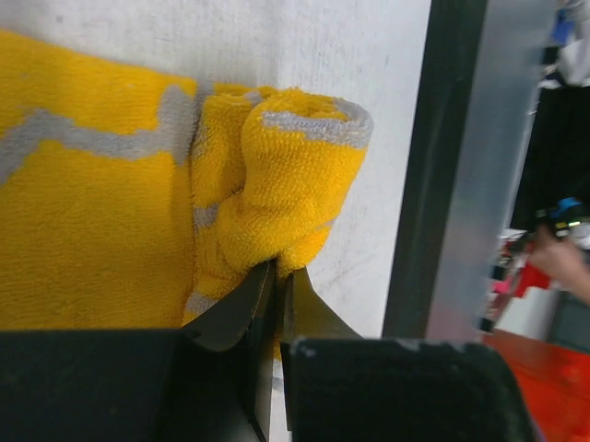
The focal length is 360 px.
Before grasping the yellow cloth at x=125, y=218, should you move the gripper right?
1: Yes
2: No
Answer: 2
